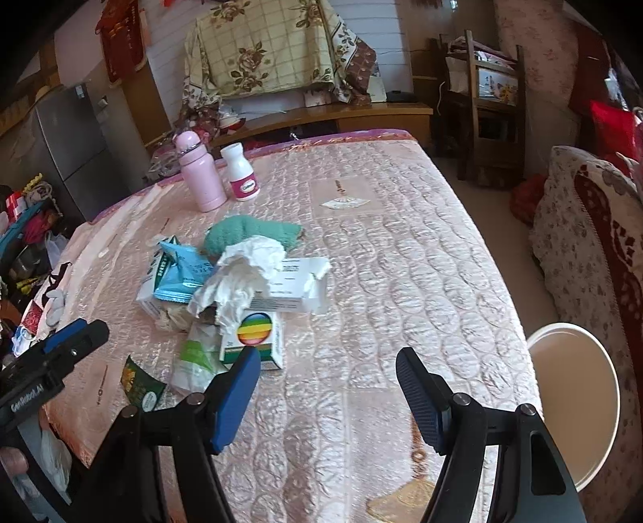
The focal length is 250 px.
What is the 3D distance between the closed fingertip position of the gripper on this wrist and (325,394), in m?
0.077

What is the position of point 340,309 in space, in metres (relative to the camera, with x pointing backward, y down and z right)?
(-0.238, 0.025, 0.014)

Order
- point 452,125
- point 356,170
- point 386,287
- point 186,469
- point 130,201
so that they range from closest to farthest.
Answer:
point 186,469
point 386,287
point 356,170
point 130,201
point 452,125

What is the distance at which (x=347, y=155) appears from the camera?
500 mm

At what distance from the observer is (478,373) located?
169 mm

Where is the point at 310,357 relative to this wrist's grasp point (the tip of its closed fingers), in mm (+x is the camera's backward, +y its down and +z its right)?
(-80, 28, -14)

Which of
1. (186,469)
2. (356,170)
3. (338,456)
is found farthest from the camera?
(356,170)

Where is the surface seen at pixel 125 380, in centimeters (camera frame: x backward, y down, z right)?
(-19.1, 10.8, -22.2)

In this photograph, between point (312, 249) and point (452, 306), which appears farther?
point (312, 249)

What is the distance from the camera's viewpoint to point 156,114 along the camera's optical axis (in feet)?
3.966

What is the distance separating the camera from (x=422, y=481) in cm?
12.4

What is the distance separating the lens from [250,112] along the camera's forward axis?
1.325 m

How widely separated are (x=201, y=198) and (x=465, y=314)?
18.46 inches

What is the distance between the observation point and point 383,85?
1.121 meters

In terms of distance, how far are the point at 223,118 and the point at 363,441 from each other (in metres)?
1.683

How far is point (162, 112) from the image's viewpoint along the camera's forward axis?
3.957 feet

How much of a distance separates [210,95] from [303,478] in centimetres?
178.8

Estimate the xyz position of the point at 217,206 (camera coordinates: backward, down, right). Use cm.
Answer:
(-43.7, -15.0, -21.2)

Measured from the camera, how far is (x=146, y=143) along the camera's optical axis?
137.9cm

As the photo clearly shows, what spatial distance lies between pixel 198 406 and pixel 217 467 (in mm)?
147

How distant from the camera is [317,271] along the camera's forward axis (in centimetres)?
21.2

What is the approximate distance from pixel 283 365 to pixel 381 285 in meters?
0.124

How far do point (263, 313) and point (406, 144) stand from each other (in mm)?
537

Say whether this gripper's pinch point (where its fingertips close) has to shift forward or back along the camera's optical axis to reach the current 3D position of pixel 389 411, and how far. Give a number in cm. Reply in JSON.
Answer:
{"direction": "forward", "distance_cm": 3.8}

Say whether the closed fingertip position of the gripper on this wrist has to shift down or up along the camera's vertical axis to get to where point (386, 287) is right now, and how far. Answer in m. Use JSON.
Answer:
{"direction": "up", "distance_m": 0.032}

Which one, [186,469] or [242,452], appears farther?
[242,452]

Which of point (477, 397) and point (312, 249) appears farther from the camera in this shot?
point (312, 249)
